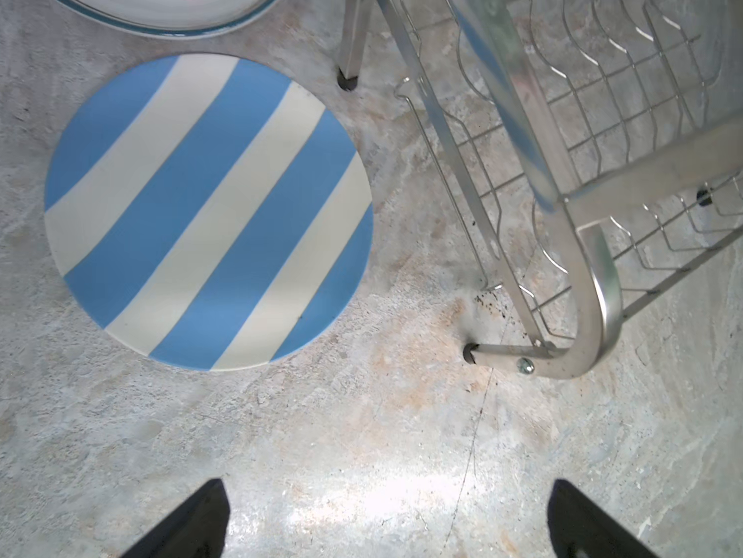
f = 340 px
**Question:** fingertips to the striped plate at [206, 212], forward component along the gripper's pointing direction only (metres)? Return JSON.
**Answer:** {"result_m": 0.173}

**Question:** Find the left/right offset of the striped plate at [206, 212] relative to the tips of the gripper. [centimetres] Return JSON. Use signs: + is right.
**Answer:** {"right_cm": -12.3}

